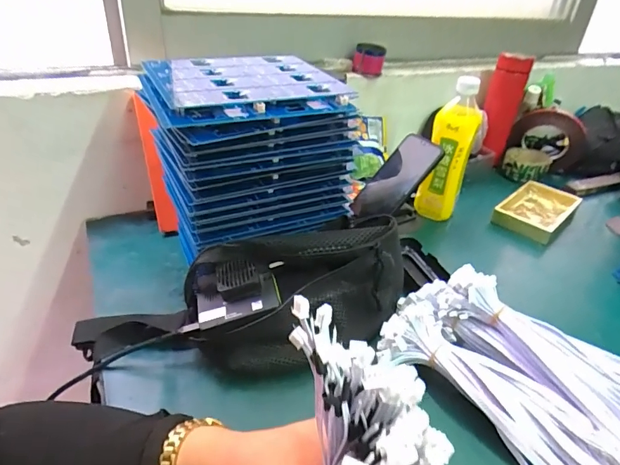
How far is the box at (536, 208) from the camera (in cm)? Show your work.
Endpoints: (491, 221), (582, 199)
Physical size ≈ 15.9 cm
Size in the image = √((582 - 491)² + (221 - 199)²) = 94 px
Focal length ≈ 430 px
Depth = focal length · physical size / size in the image = 430 · 15.9 / 94 = 72.7 cm
